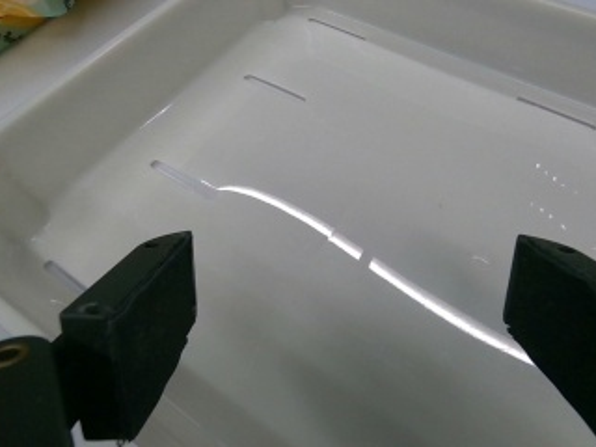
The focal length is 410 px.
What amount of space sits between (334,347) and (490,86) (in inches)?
5.47

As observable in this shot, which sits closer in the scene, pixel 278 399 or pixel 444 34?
pixel 278 399

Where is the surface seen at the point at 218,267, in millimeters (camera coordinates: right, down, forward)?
(-29, 16, 149)

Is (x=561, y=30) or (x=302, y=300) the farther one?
(x=561, y=30)

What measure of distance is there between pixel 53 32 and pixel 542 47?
0.246 meters

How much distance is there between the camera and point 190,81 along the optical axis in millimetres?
194

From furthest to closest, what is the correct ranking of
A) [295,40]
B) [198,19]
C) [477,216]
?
[295,40], [198,19], [477,216]

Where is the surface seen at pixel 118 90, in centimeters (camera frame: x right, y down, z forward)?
(-7.3, -5.4, 16.6)

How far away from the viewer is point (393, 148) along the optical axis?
0.170 meters

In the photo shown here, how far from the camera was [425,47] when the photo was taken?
19.9 cm

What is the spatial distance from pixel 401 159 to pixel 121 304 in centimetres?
13.1

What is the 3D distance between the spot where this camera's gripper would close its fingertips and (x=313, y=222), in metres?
0.044

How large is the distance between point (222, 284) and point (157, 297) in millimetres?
72

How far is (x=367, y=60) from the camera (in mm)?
196

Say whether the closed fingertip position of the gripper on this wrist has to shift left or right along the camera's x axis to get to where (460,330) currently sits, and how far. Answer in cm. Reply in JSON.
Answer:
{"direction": "right", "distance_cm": 4.2}

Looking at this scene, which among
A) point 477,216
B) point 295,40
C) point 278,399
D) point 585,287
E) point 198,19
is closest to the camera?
point 585,287

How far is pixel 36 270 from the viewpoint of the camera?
0.151 metres

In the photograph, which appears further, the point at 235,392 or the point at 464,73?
the point at 464,73

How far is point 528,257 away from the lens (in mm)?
86

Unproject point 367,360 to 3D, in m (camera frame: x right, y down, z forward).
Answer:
(0.023, 0.044, 0.130)

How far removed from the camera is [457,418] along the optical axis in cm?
12.0

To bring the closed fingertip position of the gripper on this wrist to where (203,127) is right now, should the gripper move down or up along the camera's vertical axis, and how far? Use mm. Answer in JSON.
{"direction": "up", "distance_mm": 49}

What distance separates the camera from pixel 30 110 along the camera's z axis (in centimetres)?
14.3

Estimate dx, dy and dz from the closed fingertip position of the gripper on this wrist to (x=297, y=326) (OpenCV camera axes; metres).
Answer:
(-0.013, 0.028, 0.025)

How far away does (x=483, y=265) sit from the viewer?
0.469ft

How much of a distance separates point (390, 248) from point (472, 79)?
0.323 ft

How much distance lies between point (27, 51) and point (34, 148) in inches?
4.12
